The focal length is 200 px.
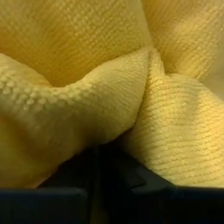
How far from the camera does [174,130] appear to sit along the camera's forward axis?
8.1cm

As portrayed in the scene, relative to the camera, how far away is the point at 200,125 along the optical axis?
0.084 metres

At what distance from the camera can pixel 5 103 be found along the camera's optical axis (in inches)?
2.21

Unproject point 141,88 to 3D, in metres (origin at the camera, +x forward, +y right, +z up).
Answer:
(0.087, 0.012, 0.010)

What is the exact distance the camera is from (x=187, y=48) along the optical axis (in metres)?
0.105

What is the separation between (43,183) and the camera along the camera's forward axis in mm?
58

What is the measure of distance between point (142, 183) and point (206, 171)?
0.084 feet

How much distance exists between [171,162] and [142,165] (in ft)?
0.034

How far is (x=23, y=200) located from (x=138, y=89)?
0.064 metres

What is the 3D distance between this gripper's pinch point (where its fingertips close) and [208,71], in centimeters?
6.7

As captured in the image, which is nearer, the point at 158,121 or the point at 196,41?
the point at 158,121

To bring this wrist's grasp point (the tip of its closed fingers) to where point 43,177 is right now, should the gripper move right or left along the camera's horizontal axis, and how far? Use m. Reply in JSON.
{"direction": "left", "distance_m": 0.018}

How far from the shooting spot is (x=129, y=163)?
0.076 metres

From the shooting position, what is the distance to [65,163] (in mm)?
73

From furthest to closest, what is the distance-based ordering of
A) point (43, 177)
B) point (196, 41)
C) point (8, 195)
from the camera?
point (196, 41) → point (43, 177) → point (8, 195)

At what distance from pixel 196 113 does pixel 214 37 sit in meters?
0.043

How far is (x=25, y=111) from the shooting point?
5.8 centimetres

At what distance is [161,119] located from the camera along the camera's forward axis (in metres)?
0.083

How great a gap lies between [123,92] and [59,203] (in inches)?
2.10

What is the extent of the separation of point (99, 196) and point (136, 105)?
42 mm

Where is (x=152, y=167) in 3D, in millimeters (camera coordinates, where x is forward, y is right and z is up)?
(77, 15, -20)

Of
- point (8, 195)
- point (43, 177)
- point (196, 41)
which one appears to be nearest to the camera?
point (8, 195)

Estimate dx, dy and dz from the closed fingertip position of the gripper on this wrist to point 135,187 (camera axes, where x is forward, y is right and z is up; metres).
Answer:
(-0.050, 0.014, -0.002)

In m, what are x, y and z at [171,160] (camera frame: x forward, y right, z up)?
(0.076, 0.021, -0.017)

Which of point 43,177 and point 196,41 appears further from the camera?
point 196,41

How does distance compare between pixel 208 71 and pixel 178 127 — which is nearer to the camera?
pixel 178 127
